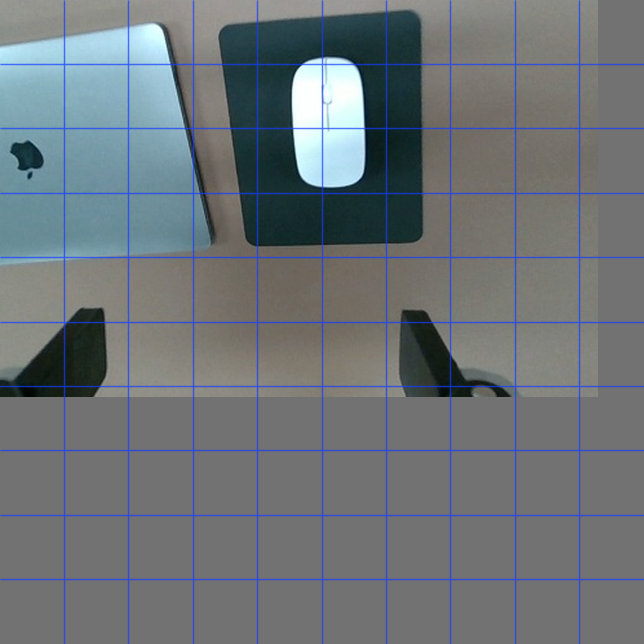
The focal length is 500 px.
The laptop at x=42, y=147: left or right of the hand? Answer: left
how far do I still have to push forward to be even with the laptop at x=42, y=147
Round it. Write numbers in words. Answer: twenty-nine centimetres
